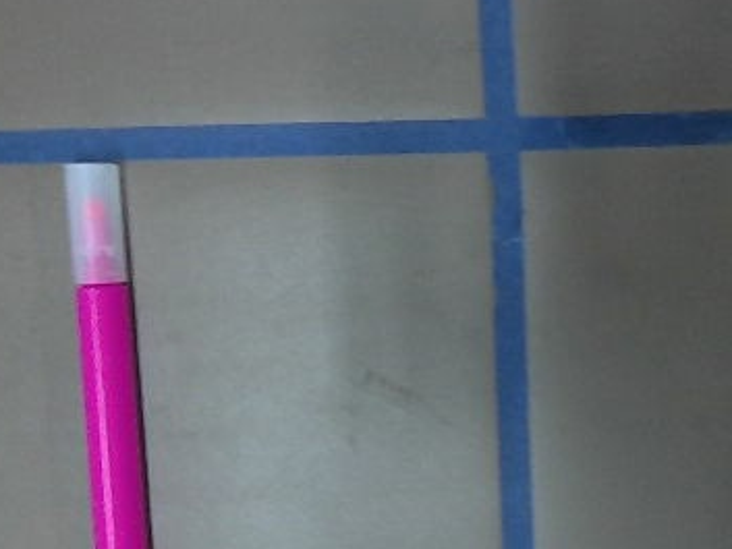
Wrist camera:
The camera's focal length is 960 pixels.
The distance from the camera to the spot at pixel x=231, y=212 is 11.3 inches.
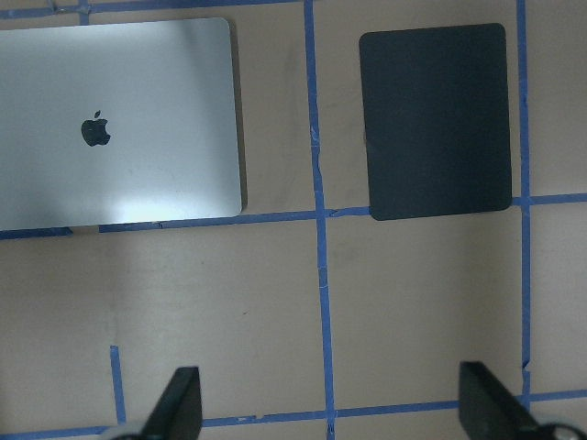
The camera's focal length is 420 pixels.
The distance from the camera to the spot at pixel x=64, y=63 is 18.1 inches.
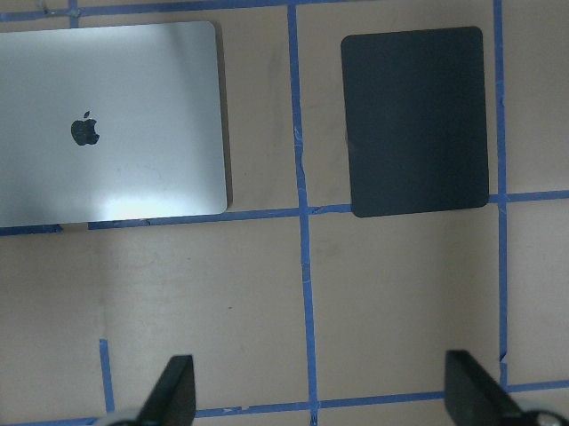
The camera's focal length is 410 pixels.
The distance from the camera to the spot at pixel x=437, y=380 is 20.1 inches.
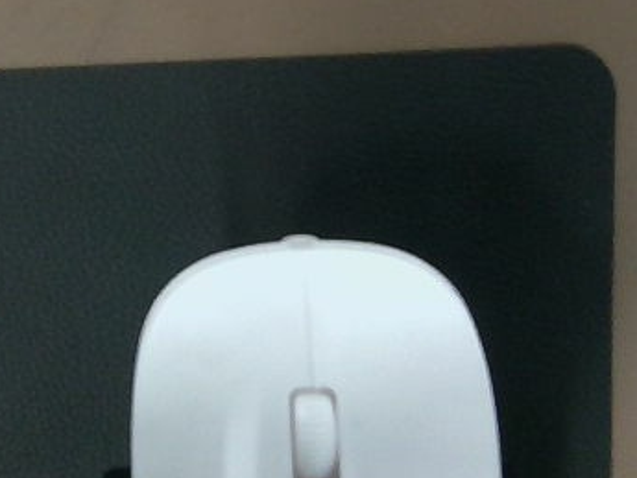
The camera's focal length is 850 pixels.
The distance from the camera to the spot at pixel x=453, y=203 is 7.2 inches.
